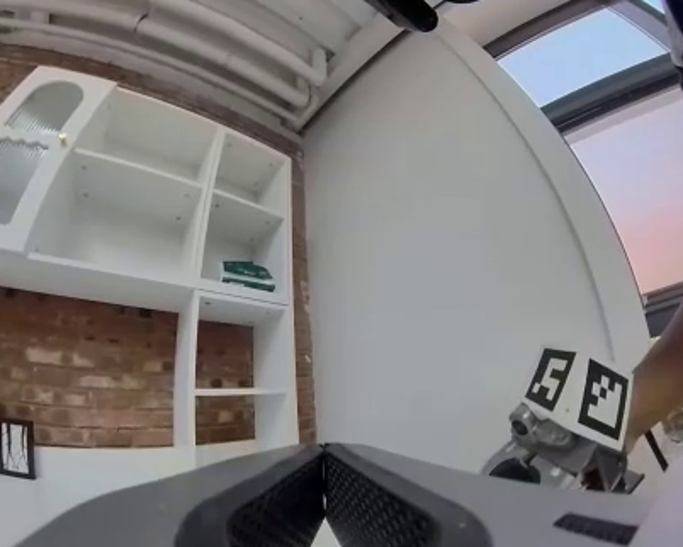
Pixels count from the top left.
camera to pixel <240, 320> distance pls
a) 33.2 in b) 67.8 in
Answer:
a)
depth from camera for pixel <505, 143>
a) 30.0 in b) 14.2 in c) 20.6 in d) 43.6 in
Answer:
a)
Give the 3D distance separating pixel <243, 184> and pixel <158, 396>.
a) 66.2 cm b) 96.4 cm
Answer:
b)
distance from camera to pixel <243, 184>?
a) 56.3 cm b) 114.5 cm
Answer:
b)
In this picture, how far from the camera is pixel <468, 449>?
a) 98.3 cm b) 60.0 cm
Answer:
b)
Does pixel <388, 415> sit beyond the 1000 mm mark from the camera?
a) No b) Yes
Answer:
a)
